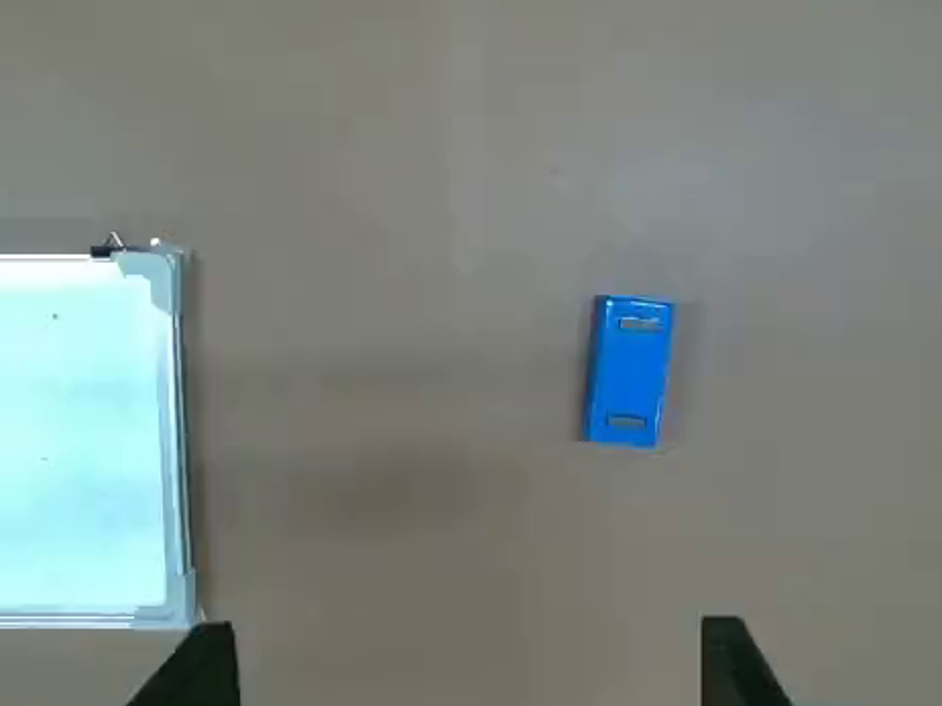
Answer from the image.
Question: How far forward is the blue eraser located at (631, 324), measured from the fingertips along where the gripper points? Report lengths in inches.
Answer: Roughly 16.5 inches ahead of the tips.

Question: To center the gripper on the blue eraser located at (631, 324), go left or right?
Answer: Confirmed: right.

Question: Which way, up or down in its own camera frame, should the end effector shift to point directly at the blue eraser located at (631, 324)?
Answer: Needs to go up.

